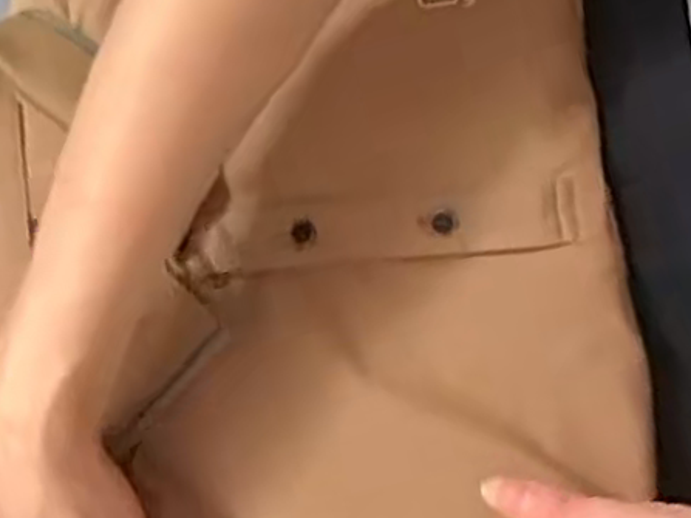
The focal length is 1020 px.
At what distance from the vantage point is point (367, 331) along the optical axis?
0.399 metres

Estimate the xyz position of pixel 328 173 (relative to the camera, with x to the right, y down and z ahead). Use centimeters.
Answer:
(-0.7, -3.4, 40.6)

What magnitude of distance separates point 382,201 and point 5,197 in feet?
0.502

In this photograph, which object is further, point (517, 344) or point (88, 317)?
point (517, 344)

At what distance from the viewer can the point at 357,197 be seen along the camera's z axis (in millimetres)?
405

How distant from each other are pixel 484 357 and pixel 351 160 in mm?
93

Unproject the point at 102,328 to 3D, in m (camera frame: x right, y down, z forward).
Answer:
(-0.077, 0.022, 0.321)

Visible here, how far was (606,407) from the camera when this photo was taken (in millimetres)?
389

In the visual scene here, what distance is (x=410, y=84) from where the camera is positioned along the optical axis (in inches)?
16.07

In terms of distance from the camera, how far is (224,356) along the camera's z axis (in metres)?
0.399

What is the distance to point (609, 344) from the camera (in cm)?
39.3

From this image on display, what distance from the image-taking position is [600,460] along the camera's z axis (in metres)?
0.384

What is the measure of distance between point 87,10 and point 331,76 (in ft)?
0.351

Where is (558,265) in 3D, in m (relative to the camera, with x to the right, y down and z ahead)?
(0.081, 0.002, 0.393)

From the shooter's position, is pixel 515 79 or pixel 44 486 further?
pixel 515 79

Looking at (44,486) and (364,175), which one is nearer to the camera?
(44,486)

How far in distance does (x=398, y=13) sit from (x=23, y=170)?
0.165 m

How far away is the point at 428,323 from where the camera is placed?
1.304ft

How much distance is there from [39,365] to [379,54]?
18.5 centimetres

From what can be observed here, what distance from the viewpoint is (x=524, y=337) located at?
395mm
